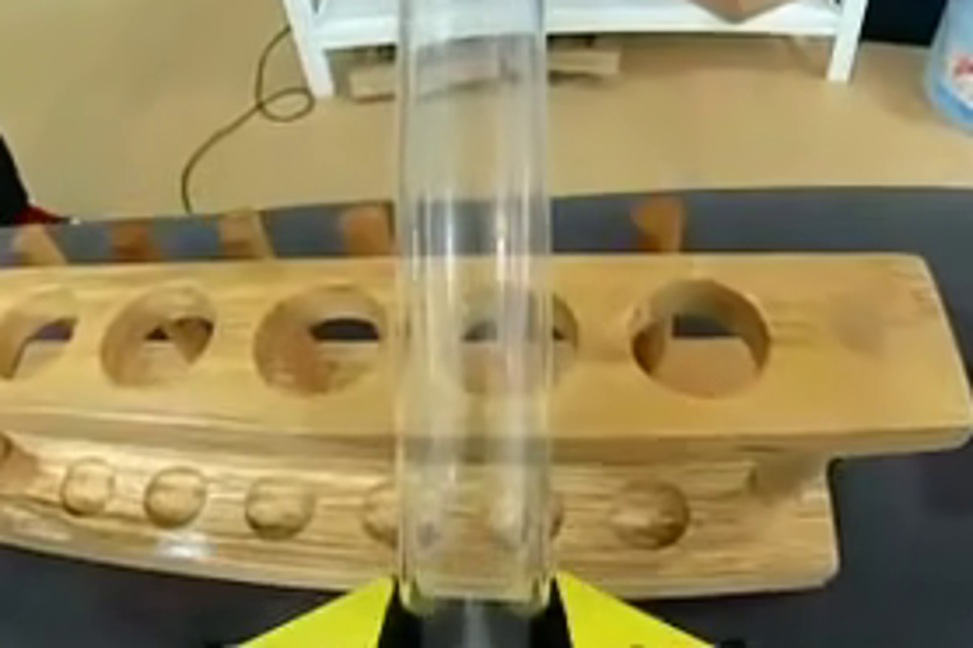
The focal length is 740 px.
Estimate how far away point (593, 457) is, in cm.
10.4
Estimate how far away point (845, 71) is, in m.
1.44
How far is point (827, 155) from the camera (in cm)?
131.7
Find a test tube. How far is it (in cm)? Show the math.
Pixel: (470, 22)
Edges: (400, 502), (551, 502)
Size in pixels = 551 - 400 = 151 px
True size: about 2.1 cm
Depth = focal length * true size / size in pixels = 740 * 2.1 / 151 = 10.3 cm
